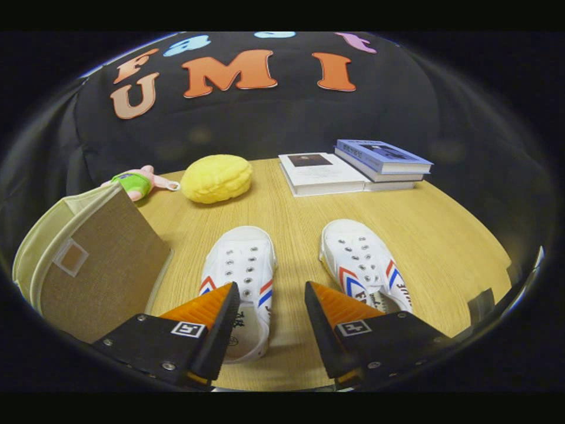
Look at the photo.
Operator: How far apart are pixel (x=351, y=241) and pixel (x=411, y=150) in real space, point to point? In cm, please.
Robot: 91.0 cm
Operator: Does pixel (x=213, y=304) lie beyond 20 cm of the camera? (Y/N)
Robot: N
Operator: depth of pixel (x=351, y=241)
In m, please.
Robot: 0.227 m
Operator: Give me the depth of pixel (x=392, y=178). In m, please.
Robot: 0.400 m
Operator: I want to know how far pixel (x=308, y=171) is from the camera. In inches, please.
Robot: 18.3 in
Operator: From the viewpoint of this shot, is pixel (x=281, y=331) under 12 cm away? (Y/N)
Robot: N
